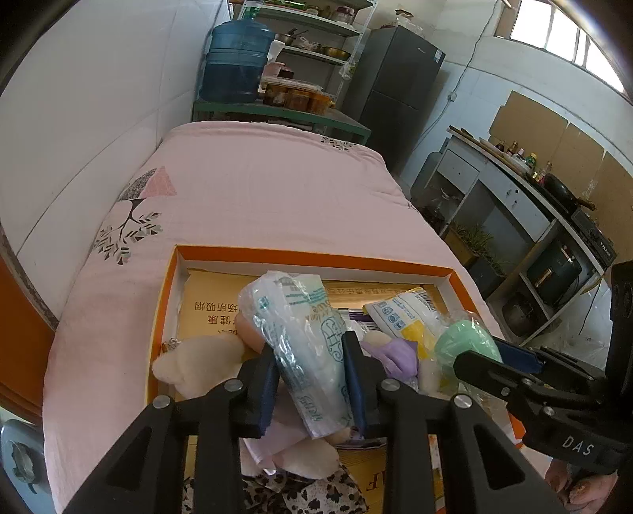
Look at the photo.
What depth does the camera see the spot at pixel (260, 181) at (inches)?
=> 13.1 in.
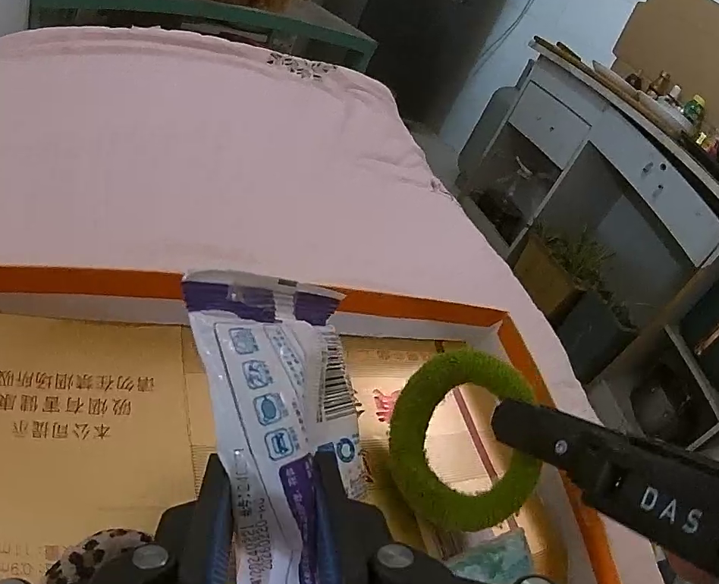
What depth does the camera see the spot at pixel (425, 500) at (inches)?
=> 6.9 in.
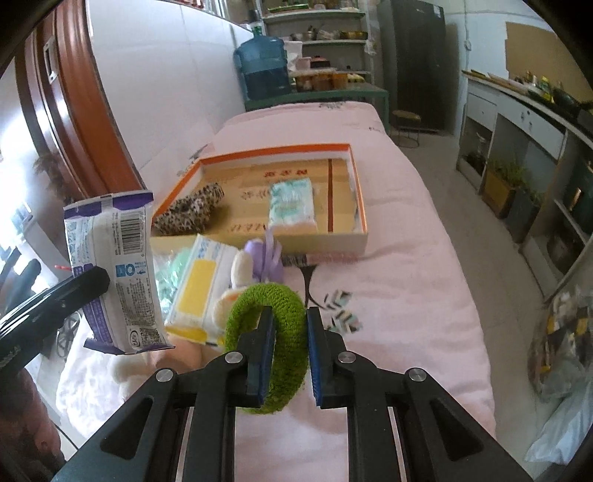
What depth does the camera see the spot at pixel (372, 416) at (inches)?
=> 1.9 in.
